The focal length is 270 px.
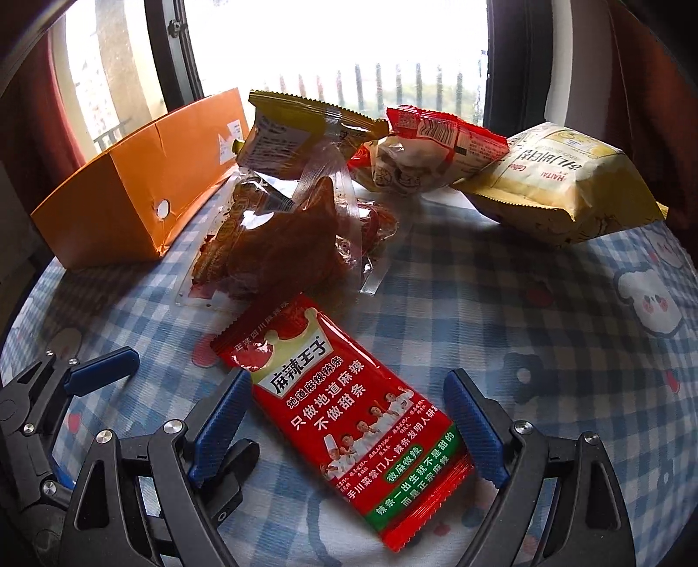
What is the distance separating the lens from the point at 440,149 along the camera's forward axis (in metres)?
0.15

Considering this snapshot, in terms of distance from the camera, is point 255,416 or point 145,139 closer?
point 255,416

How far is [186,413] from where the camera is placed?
115mm

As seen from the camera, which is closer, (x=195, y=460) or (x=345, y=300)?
(x=195, y=460)

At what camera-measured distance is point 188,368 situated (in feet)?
0.43

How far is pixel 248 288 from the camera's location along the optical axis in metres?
0.14

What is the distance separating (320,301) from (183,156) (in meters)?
0.21

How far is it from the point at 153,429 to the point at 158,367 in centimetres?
4.1

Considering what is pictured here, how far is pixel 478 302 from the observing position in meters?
0.14

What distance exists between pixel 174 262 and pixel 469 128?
253 mm

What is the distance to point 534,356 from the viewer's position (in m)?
0.12

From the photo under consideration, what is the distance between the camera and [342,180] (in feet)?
0.47

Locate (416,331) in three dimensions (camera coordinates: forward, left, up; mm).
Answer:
(135, -36, -17)

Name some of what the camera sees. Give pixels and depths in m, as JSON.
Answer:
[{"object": "yellow chip bag", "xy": [563, 183], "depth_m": 0.087}, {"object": "red spicy-strip packet", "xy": [349, 415], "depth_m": 0.100}, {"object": "red-white bag", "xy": [436, 144], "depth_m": 0.145}]

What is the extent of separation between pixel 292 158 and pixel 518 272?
16.5 cm

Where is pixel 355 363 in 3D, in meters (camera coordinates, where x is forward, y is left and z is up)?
(0.114, -0.003, -0.028)

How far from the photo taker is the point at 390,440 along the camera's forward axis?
0.09 m

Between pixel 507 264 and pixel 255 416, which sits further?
pixel 507 264
